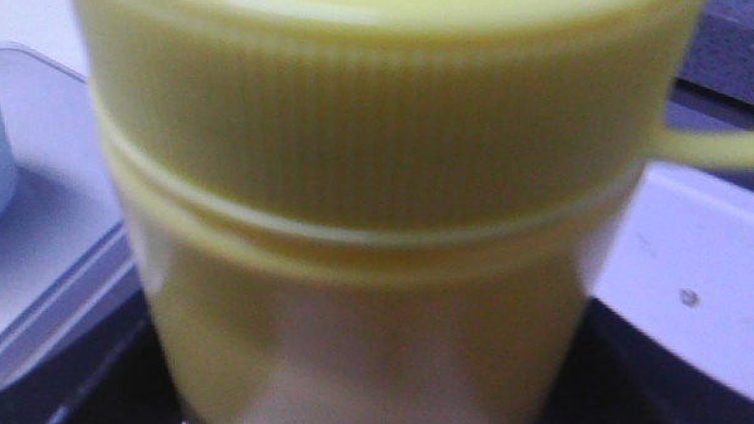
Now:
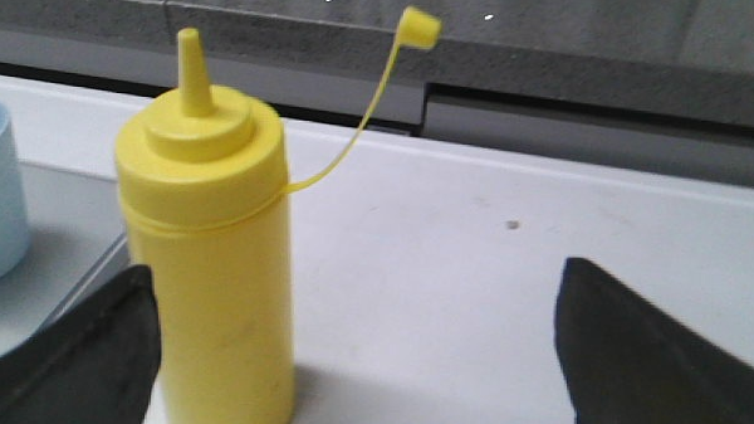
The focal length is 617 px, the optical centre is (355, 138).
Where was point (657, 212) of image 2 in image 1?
out of view
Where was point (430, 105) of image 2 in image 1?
hidden
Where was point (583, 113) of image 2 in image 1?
out of view
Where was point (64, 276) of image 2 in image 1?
[44, 255]
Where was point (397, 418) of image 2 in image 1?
out of view
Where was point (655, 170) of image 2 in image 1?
out of view
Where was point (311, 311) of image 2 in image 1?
hidden
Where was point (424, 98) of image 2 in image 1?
hidden
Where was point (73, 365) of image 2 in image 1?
on the gripper
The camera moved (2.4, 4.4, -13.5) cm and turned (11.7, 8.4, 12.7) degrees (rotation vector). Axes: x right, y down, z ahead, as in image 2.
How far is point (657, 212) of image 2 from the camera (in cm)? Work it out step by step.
Same point in image 1: out of view, so can't triangulate
Depth ≈ 44.9 cm
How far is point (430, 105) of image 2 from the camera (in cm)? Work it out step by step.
Same point in image 1: hidden, so can't triangulate
Depth ≈ 51.9 cm
